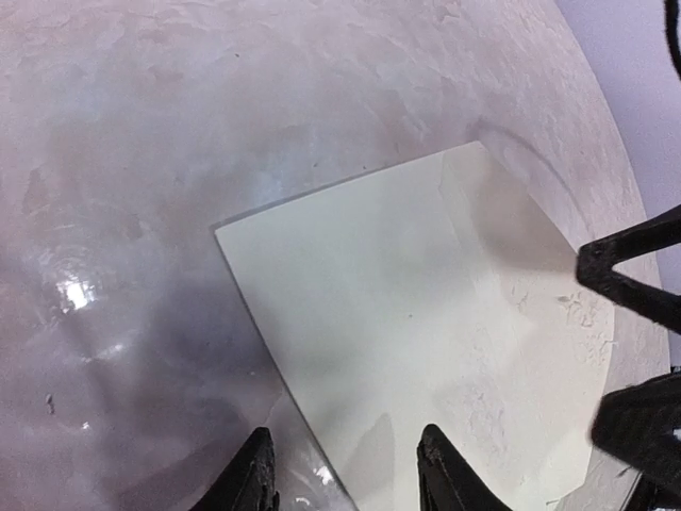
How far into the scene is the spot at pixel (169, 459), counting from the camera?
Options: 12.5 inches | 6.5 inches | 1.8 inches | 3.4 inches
3.4 inches
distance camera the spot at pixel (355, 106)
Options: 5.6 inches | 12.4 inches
5.6 inches
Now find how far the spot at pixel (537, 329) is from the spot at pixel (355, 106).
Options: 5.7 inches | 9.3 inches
5.7 inches
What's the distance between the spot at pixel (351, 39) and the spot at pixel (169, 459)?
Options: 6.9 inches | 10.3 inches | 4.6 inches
6.9 inches
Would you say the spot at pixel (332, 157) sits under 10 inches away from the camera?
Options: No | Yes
Yes
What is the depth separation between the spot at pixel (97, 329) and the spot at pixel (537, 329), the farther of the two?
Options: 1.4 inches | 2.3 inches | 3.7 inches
3.7 inches
